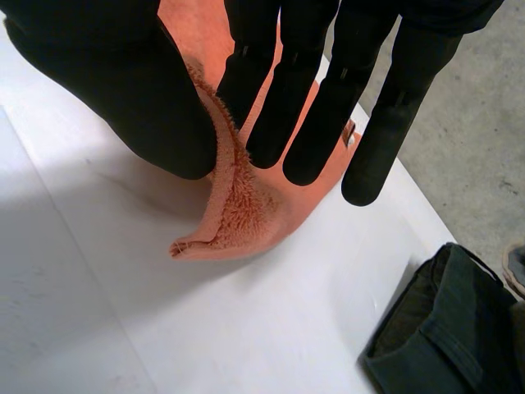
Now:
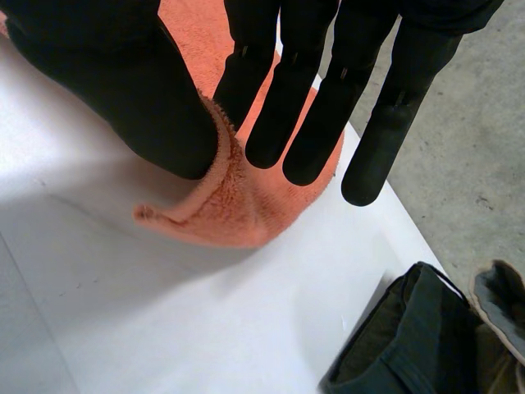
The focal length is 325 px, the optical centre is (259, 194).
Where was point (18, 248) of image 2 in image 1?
[73, 221]
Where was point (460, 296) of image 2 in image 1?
[492, 276]
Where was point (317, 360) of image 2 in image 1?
[352, 338]
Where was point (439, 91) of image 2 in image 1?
[456, 76]
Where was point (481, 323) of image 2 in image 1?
[515, 302]
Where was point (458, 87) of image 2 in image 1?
[476, 71]
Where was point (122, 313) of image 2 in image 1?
[170, 284]
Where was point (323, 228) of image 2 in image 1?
[349, 212]
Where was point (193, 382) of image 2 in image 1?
[239, 351]
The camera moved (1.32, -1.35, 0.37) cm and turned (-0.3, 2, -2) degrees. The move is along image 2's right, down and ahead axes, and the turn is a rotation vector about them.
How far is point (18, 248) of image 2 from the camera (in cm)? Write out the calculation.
Match in image 1: (73, 221)
Lens distortion: small
Corrected for the turn = (73, 221) rotated by (0.3, -2, 2) degrees = (57, 213)
Disparity in x = 57 - 18 = 39 px
Pixels from centre = 57 - 259 = -202 px
Depth = (focal length · move right - pixels from centre · move ahead) / disparity = (325 · 1.32 - (-202) · 0.37) / 39 = (429 - (-74.74)) / 39 = 503.74 / 39 = 12.9 cm
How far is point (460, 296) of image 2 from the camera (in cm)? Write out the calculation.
Match in image 1: (492, 276)
Lens distortion: small
Corrected for the turn = (492, 276) rotated by (0.3, -2, 2) degrees = (472, 280)
Disparity in y = 280 - 296 = -16 px
Pixels from centre = 280 - 194 = 86 px
Depth = (focal length · move down - pixels from centre · move ahead) / disparity = (325 · (-1.35) - 86 · 0.37) / (-16) = (-438.75 - 31.82) / (-16) = -470.57 / (-16) = 29.4 cm
